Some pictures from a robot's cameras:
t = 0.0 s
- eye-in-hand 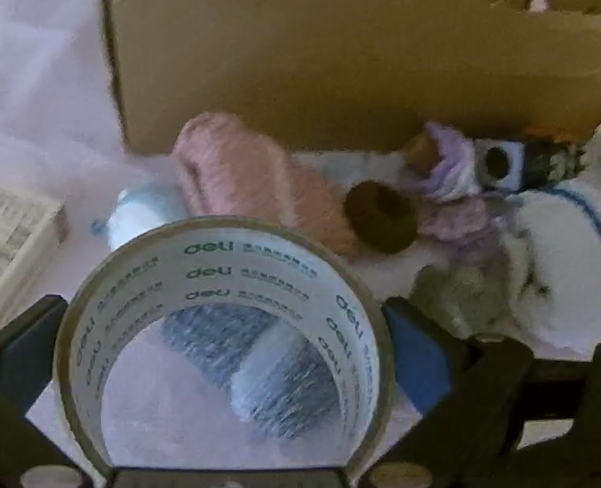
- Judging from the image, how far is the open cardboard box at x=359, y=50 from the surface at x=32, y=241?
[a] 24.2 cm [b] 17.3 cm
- b
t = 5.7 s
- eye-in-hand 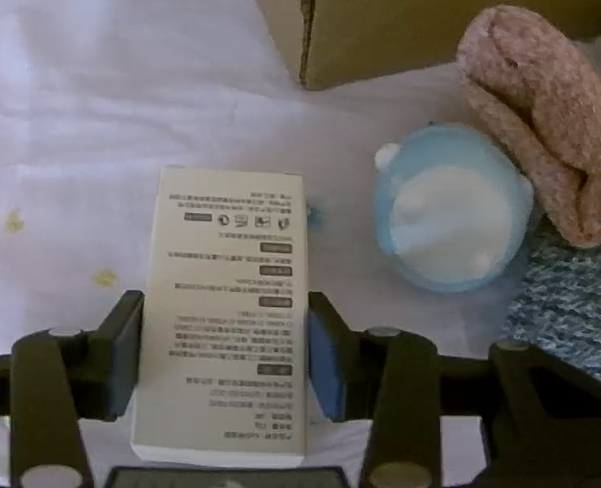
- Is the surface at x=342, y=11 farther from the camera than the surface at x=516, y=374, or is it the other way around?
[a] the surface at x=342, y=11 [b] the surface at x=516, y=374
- a
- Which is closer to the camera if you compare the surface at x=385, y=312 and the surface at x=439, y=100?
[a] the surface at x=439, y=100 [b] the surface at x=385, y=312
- b
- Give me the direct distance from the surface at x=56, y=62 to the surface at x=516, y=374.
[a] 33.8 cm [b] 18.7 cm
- b
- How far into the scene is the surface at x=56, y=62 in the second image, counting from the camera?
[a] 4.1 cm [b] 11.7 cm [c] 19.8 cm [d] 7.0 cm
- c
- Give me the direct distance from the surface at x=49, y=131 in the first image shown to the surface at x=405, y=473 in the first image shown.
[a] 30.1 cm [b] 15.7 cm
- a
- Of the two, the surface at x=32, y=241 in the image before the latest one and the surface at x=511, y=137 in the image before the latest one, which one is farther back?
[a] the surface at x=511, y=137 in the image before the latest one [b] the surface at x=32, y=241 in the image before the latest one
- a
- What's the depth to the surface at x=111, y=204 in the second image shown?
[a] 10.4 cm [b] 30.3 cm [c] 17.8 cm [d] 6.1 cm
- c
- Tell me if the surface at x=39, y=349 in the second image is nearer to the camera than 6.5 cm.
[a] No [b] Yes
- a
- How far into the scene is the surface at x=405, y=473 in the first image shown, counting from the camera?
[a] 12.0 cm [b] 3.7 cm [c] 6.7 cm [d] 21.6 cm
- c
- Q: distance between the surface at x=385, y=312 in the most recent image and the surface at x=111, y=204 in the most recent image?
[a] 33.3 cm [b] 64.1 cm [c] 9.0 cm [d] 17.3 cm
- c
